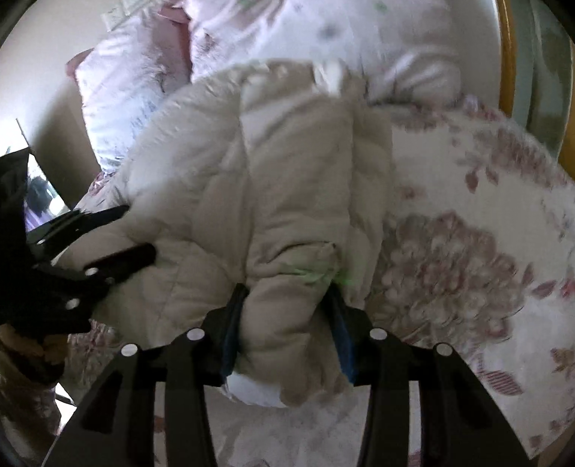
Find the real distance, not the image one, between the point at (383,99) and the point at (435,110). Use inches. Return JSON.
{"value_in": 4.0}
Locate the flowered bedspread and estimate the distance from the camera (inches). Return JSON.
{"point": [475, 253], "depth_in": 5.4}
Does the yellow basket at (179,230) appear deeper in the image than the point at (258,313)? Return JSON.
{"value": null}
